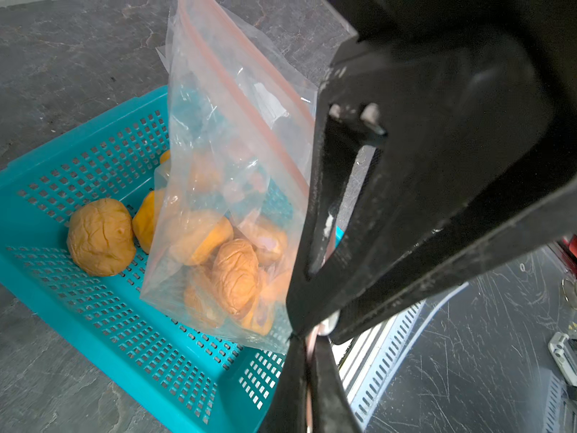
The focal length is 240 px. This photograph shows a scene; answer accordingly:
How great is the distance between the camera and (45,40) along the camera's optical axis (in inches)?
16.38

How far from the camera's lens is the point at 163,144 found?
1.241 ft

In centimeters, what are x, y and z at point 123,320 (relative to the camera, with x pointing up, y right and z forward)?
(-10.8, -18.2, 29.3)

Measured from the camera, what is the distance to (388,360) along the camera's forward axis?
42.0 cm

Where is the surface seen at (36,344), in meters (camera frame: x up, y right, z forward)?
(-0.135, -0.284, 0.309)

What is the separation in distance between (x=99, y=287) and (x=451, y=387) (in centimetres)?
58.5

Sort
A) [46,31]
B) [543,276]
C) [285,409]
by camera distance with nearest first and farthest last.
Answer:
1. [285,409]
2. [46,31]
3. [543,276]

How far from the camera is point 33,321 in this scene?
31.4 cm

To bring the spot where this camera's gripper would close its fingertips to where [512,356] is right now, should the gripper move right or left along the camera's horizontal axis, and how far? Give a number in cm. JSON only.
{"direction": "right", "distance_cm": 48.5}

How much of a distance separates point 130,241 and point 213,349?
0.172 metres

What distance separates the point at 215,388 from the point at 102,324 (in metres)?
0.145

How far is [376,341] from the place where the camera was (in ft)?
1.392

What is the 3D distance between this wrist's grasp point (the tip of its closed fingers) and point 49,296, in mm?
261

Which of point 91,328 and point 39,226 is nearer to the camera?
point 91,328

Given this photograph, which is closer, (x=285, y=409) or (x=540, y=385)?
(x=285, y=409)

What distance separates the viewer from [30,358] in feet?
0.998

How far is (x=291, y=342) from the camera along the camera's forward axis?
0.294 feet

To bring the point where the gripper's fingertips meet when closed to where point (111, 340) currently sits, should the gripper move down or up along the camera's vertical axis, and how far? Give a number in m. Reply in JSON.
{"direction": "down", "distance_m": 0.064}

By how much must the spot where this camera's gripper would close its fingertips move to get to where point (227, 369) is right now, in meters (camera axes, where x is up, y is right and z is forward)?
(-0.148, -0.090, 0.251)

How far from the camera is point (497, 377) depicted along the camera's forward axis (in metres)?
0.471

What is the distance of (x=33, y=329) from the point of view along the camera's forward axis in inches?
12.28

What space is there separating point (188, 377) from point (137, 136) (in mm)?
287

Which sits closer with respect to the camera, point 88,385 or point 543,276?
point 88,385

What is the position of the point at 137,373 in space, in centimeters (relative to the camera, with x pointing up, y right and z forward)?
(-13.2, -13.4, 23.7)

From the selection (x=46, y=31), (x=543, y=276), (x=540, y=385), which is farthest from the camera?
(x=543, y=276)

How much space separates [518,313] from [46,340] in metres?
0.867

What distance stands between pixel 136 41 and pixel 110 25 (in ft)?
0.154
